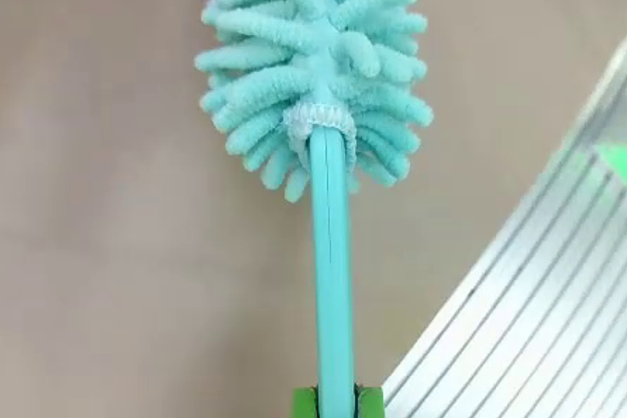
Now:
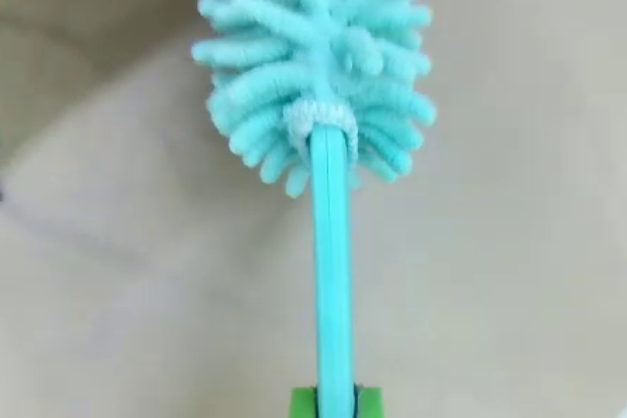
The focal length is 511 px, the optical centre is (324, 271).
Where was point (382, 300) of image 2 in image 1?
[131, 206]
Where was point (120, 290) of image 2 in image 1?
out of view
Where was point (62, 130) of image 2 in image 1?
out of view
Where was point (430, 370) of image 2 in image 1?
[192, 263]
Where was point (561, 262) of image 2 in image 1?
hidden
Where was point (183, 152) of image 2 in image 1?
out of view
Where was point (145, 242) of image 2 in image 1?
out of view
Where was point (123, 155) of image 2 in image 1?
out of view
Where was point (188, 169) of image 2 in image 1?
out of view
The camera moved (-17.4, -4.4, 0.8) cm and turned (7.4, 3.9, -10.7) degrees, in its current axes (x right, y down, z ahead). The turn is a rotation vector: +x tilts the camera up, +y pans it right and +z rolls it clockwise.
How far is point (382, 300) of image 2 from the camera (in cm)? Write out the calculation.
Match in image 1: (131, 206)
Lens distortion: too large to triangulate
Estimated depth ≈ 30.0 cm
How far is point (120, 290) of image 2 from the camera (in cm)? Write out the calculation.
Match in image 1: out of view, so can't triangulate
Estimated depth ≈ 26.4 cm
